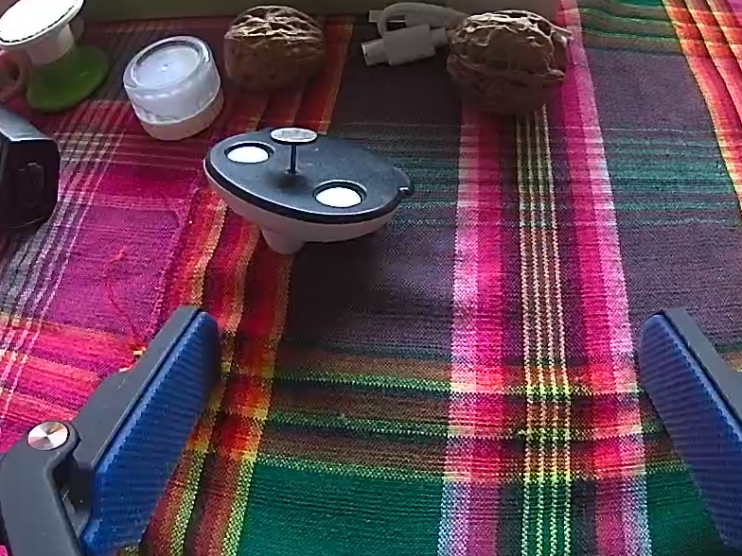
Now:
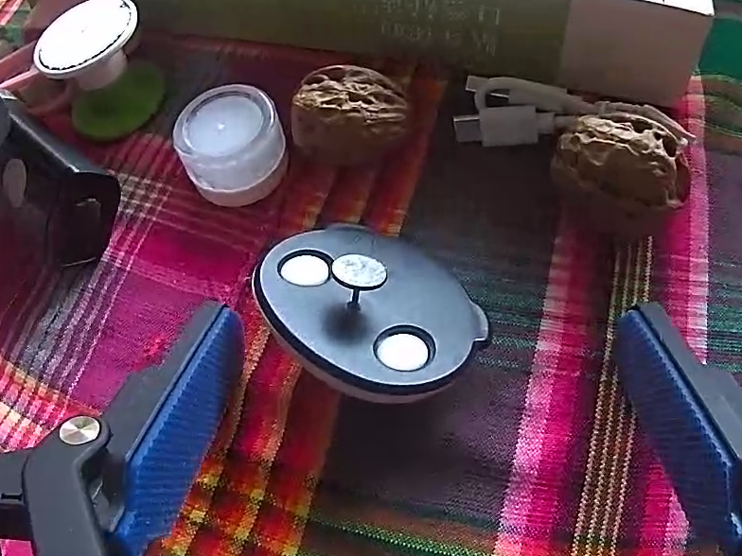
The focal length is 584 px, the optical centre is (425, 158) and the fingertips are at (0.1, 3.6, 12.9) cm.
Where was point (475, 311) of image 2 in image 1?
[397, 171]
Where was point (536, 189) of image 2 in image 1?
[437, 88]
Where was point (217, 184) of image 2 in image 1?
[164, 116]
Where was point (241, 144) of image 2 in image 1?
[183, 75]
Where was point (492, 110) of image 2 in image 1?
[393, 33]
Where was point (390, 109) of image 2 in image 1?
[306, 33]
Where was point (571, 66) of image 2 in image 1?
out of view
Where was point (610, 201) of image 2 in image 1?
[499, 75]
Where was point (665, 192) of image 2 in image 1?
[545, 61]
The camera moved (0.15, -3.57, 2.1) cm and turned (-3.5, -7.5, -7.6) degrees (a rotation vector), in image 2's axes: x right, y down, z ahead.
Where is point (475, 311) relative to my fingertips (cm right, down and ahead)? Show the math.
In image 1: (397, 171)
Lens distortion: small
Corrected for the turn = (397, 171) rotated by (3.5, 7.5, 7.6) degrees = (474, 137)
Parallax in y = 137 - 311 = -174 px
Pixels from centre = 137 - 158 = -21 px
Depth = (focal length * move down - pixels from centre * move ahead) / parallax = (584 * (-3.57) - (-21) * 2.1) / (-174) = (-2084.88 - (-44.1)) / (-174) = -2040.78 / (-174) = 11.7 cm
Right of the camera = (x - centre x) * depth / focal length = (475 - 425) * 11.7 / 584 = 1.0 cm
Down from the camera = (y - centre y) * depth / focal length = (311 - 158) * 11.7 / 584 = 3.1 cm
From the fingertips = (right, down, depth) - fingertips = (1.0, 3.1, 11.7) - (0.1, 3.6, 12.9) = (0.9, -0.5, -1.2) cm
Would the fingertips close on that exact spot? yes
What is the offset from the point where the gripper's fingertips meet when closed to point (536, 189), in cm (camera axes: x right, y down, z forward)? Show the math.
In image 1: (437, 88)
Lens distortion: small
Corrected for the turn = (437, 88) rotated by (3.5, 7.5, 7.6) degrees = (526, 58)
Parallax in y = 58 - 189 = -131 px
Pixels from centre = 58 - 158 = -100 px
Depth = (focal length * move down - pixels from centre * move ahead) / parallax = (584 * (-3.57) - (-100) * 2.1) / (-131) = (-2084.88 - (-210)) / (-131) = -1874.88 / (-131) = 14.3 cm
Right of the camera = (x - centre x) * depth / focal length = (536 - 425) * 14.3 / 584 = 2.7 cm
Down from the camera = (y - centre y) * depth / focal length = (189 - 158) * 14.3 / 584 = 0.8 cm
From the fingertips = (right, down, depth) - fingertips = (2.7, 0.8, 14.3) - (0.1, 3.6, 12.9) = (2.6, -2.8, 1.4) cm
Would the fingertips close on that exact spot? no
